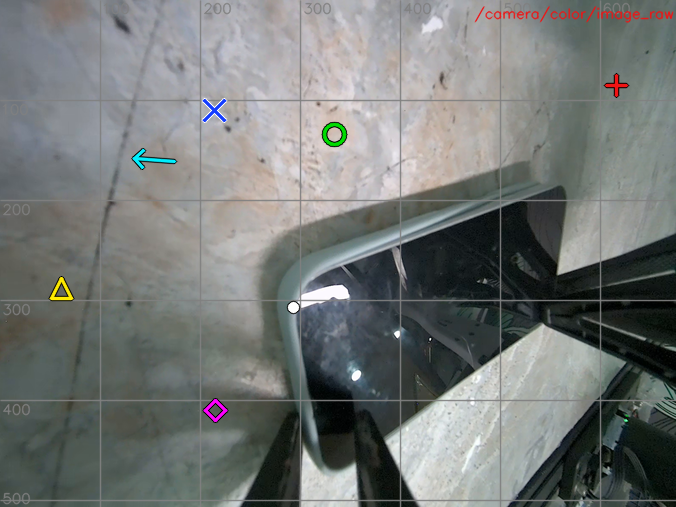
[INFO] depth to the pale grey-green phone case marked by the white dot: 3.0 inches
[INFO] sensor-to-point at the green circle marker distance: 3.4 inches
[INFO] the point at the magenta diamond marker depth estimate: 3.1 inches
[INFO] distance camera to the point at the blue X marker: 2.7 inches
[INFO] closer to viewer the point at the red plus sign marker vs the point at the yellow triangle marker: The point at the yellow triangle marker
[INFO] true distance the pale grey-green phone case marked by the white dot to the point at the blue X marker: 1.9 inches
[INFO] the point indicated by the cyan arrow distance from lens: 2.4 inches
